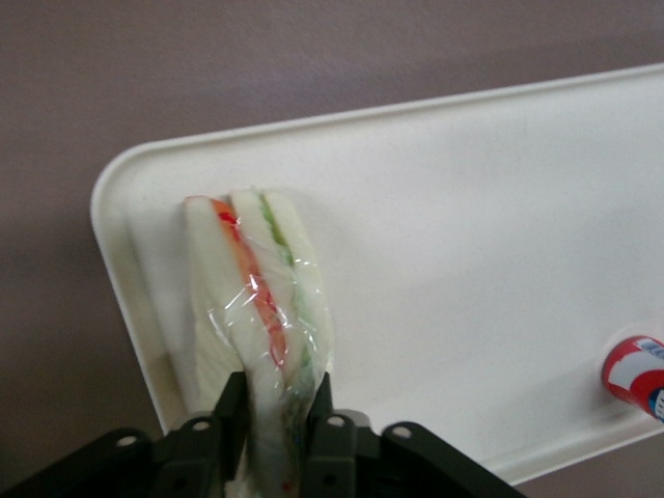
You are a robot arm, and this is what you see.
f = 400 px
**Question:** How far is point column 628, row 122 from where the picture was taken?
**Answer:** Roughly 9.8 inches from the viewpoint.

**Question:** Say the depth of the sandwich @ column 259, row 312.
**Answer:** Close to 5.5 inches.

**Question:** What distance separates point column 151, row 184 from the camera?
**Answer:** It's about 7.5 inches away.

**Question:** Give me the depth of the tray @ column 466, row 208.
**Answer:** I'd estimate 9.3 inches.

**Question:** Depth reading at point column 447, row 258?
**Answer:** I'd estimate 9.5 inches.

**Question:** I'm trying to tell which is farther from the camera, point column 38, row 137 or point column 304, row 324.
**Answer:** Point column 38, row 137 is farther.

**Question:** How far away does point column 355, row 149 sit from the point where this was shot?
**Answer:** Its depth is about 8.4 inches.

